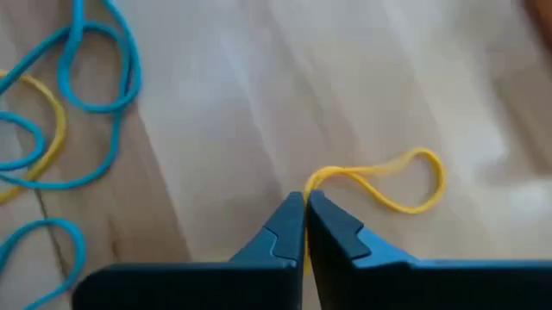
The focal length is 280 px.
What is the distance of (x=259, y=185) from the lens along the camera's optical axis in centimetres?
12.0

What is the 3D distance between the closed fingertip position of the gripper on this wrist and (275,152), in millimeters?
28

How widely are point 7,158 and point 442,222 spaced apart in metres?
0.184

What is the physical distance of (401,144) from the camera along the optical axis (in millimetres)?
137

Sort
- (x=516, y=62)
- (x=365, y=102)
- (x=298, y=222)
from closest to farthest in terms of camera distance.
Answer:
(x=298, y=222)
(x=365, y=102)
(x=516, y=62)

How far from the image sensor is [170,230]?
0.360ft

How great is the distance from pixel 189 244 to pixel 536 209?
0.175 m

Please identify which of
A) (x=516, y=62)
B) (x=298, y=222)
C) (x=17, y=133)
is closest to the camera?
(x=298, y=222)

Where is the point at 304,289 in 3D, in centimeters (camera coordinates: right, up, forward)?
(1.0, -5.6, 11.6)

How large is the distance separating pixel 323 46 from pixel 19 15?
129 millimetres

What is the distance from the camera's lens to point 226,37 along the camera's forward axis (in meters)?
0.129

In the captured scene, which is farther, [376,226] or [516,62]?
[516,62]

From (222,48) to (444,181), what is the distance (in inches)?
4.91

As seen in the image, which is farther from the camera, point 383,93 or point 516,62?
point 516,62

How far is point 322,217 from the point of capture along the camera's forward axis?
0.261 feet

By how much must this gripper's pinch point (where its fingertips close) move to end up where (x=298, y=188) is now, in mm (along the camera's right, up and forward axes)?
(-3, 4, 14)

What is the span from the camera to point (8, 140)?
10.3 centimetres

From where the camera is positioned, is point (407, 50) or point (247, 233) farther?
point (407, 50)

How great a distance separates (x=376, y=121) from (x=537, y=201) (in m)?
0.100

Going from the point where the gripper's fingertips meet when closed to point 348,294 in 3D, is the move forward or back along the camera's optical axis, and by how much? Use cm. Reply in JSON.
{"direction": "back", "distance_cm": 5.0}

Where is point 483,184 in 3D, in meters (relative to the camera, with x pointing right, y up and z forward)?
(0.104, -0.015, 0.143)

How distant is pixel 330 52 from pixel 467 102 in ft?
0.263

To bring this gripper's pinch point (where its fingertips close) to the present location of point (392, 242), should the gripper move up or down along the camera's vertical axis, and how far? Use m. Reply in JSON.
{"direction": "down", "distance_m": 0.022}

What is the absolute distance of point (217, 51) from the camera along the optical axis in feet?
0.416

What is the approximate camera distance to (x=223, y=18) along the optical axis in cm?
13.0

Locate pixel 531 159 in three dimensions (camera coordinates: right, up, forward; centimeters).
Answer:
(13.7, -0.3, 15.2)

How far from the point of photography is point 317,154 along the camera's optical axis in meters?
0.128
